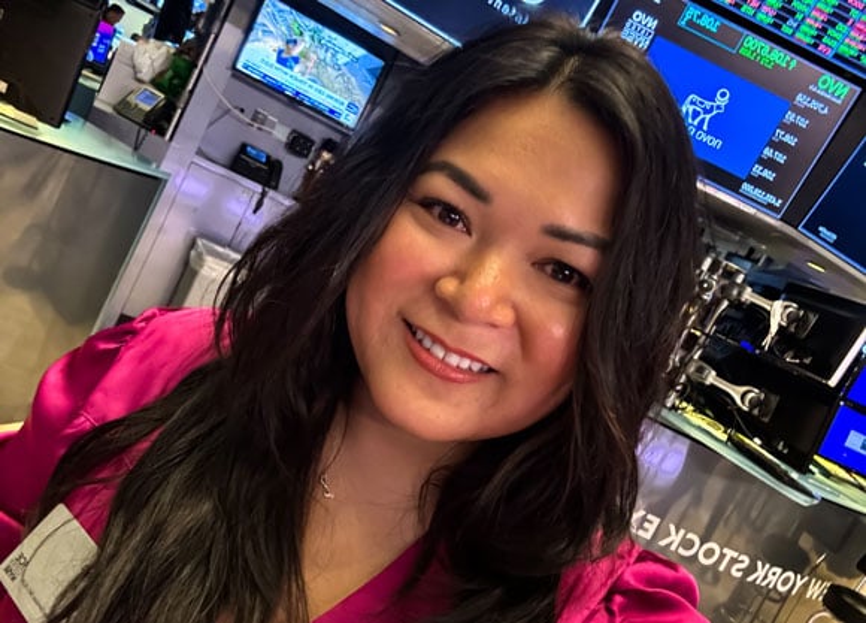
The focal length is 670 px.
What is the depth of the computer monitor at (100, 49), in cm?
437.9
